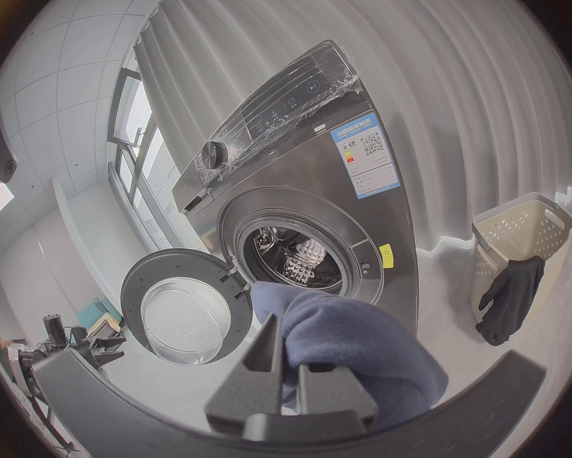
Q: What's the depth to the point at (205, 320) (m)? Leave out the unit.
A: 0.400
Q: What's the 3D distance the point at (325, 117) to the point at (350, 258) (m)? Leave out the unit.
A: 0.258
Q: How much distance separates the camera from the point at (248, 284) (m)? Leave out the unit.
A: 0.522
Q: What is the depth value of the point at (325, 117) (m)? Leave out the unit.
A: 0.191
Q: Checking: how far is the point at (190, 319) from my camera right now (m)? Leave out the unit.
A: 0.404
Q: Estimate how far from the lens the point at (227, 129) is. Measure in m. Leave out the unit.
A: 0.265
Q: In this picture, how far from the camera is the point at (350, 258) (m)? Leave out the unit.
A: 0.311
